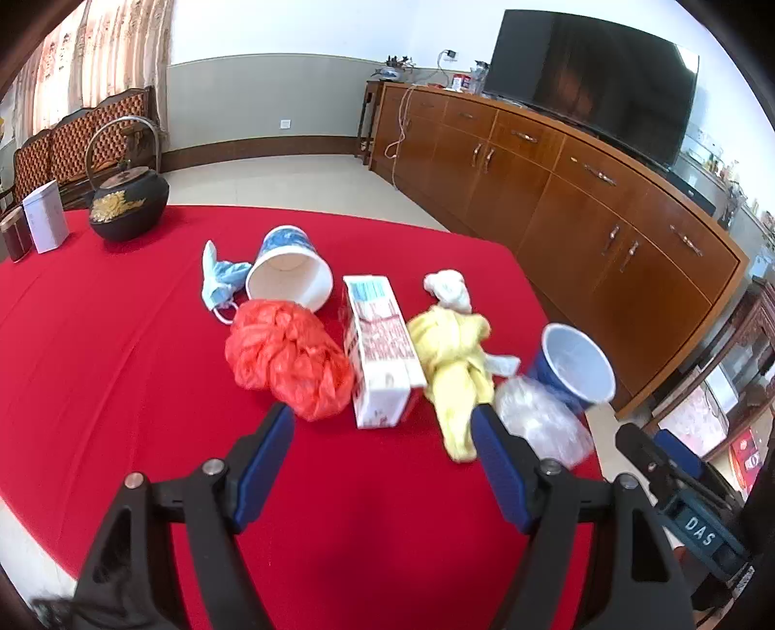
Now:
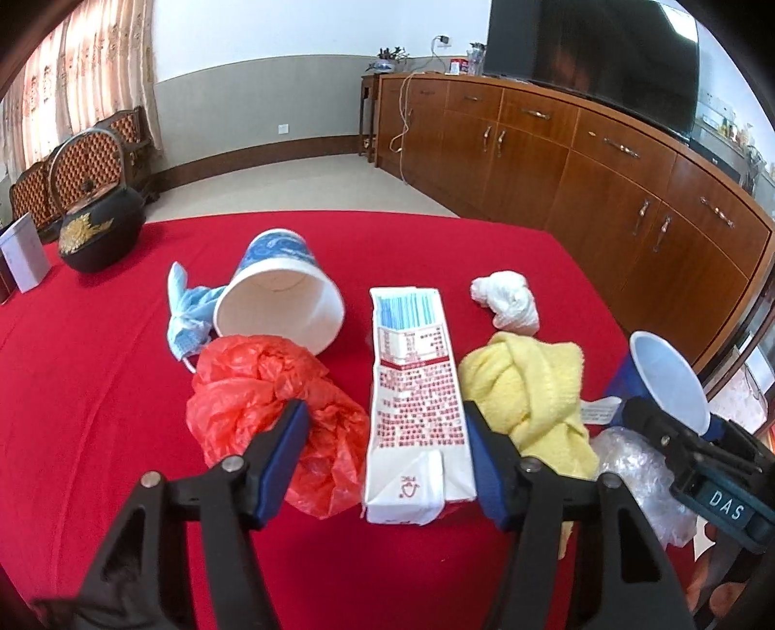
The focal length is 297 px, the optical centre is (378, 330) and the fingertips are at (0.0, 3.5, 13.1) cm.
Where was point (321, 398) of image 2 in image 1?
[316, 340]
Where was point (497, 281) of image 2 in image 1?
[442, 277]
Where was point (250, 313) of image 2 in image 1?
[270, 282]
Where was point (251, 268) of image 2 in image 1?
[273, 251]
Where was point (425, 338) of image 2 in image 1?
[382, 306]
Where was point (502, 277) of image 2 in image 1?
[445, 274]
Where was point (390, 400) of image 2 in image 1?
[368, 338]
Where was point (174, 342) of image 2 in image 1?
[209, 297]
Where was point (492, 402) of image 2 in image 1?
[418, 345]
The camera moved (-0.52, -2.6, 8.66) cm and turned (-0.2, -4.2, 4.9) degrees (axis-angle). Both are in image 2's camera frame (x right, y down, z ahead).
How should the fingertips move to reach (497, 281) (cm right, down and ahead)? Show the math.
In image 1: (442, 277)
Lens distortion: too large to triangulate
Depth by eye ~ 20.2 cm
Right of the camera ~ 8.7 cm
Down from the camera ~ -3.5 cm
From the fingertips = (right, down, depth) - fingertips = (8.7, -3.5, 20.2) - (0.0, 3.5, 13.1) = (8.7, -7.0, 7.1) cm
Would closing now pinch that exact spot? no
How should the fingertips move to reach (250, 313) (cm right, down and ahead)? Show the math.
In image 1: (270, 282)
Lens distortion: small
Corrected for the turn = (270, 282) rotated by (0.2, 4.2, -4.9) degrees = (290, 290)
Disparity in x = 290 - 250 = 40 px
Pixels from centre = 290 - 378 = -88 px
Depth = (focal length * move right - pixels from centre * move ahead) / disparity = (297 * (-0.52) - (-88) * 8.66) / 40 = (-154.44 - (-762.08)) / 40 = 607.64 / 40 = 15.2 cm
Right of the camera ~ -7.0 cm
Down from the camera ~ -0.9 cm
From the fingertips = (right, down, depth) - fingertips = (-7.0, -0.9, 15.2) - (0.0, 3.5, 13.1) = (-7.0, -4.4, 2.1) cm
Would closing now pinch that exact spot? no
